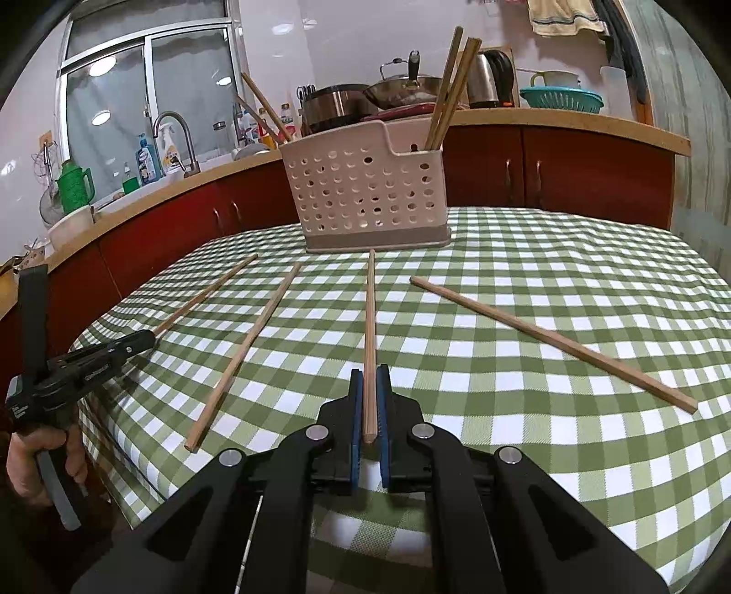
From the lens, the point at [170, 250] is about 63.4 centimeters away.
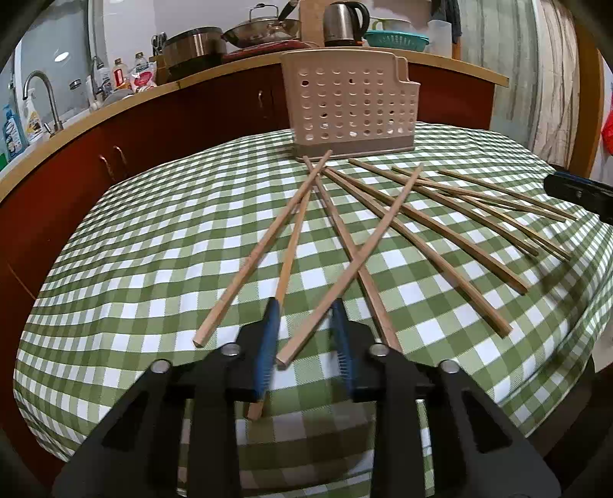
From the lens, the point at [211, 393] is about 5.7 centimeters away.
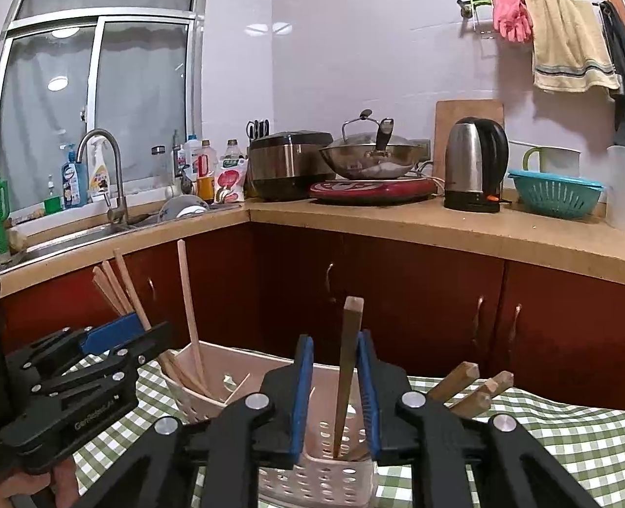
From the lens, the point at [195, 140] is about 126.0 centimeters away.
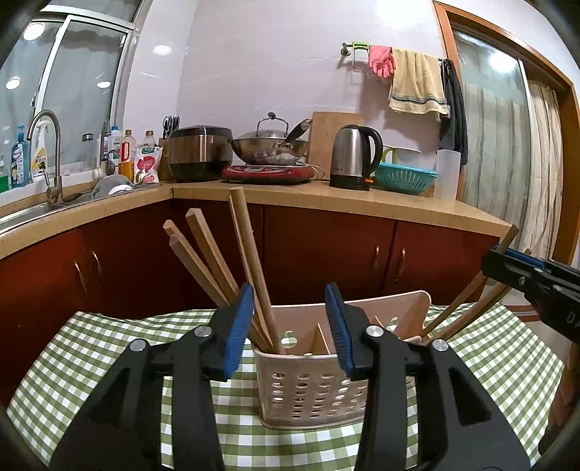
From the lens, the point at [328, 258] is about 60.9 centimeters away.
